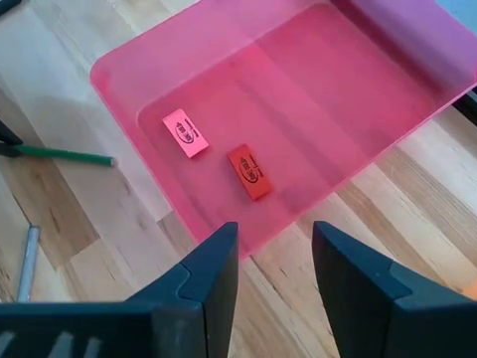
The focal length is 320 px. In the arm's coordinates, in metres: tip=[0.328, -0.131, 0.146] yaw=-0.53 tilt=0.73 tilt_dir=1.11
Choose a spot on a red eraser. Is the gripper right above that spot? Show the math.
Red eraser: at (252, 175)
Spot straight below the gripper: (273, 275)
Gap right in the image ≈ -0.016 m
Gap up in the image ≈ 0.081 m
Image right, in the arm's axes = (cos(yaw), sin(yaw)) = (cos(-0.53), sin(-0.53)) = (0.863, -0.506)
Image up, in the arm's axes = (-sin(yaw), cos(yaw)) = (0.506, 0.863)
Move = gap right × image right + gap up × image up = -0.016 × (0.863, -0.506) + 0.081 × (0.506, 0.863) = (0.027, 0.078) m
Target = tip + move = (0.328, -0.131) + (0.027, 0.078) = (0.355, -0.053) m
Length of the move = √(0.027² + 0.078²) = 0.083 m
Lined up (within 0.02 m)? 0.083 ≥ 0.02, so no
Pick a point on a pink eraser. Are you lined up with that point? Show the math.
Pink eraser: at (190, 139)
Spot straight below the gripper: (273, 275)
Gap right in the image ≈ -0.071 m
Gap up in the image ≈ 0.115 m
Image right, in the arm's axes = (cos(yaw), sin(yaw)) = (cos(-0.53), sin(-0.53)) = (0.863, -0.506)
Image up, in the arm's axes = (-sin(yaw), cos(yaw)) = (0.506, 0.863)
Move = gap right × image right + gap up × image up = -0.071 × (0.863, -0.506) + 0.115 × (0.506, 0.863) = (-0.003, 0.135) m
Target = tip + move = (0.328, -0.131) + (-0.003, 0.135) = (0.325, 0.004) m
Length of the move = √((-0.003)² + 0.135²) = 0.135 m
Lined up (within 0.02 m)? 0.135 ≥ 0.02, so no
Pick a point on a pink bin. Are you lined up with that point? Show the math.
Pink bin: at (305, 79)
Spot straight below the gripper: (273, 275)
Gap right in the image ≈ 0.034 m
Gap up in the image ≈ 0.182 m
Image right, in the arm's axes = (cos(yaw), sin(yaw)) = (cos(-0.53), sin(-0.53)) = (0.863, -0.506)
Image up, in the arm's axes = (-sin(yaw), cos(yaw)) = (0.506, 0.863)
Move = gap right × image right + gap up × image up = 0.034 × (0.863, -0.506) + 0.182 × (0.506, 0.863) = (0.121, 0.140) m
Target = tip + move = (0.328, -0.131) + (0.121, 0.140) = (0.449, 0.009) m
Length of the move = √(0.121² + 0.140²) = 0.185 m
Lined up (within 0.02 m)? 0.185 ≥ 0.02, so no
